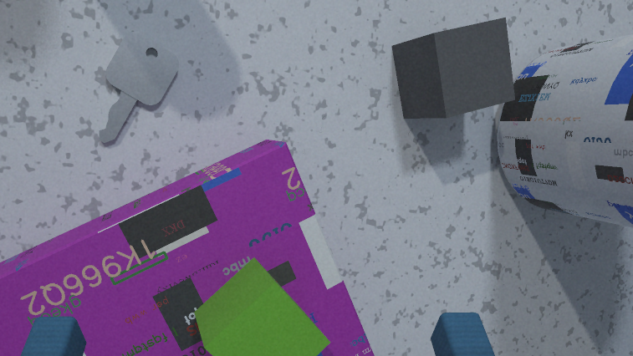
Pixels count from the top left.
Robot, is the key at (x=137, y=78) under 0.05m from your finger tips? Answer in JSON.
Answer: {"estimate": false}
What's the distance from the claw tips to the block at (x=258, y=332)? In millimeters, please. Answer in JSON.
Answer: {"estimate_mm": 19}
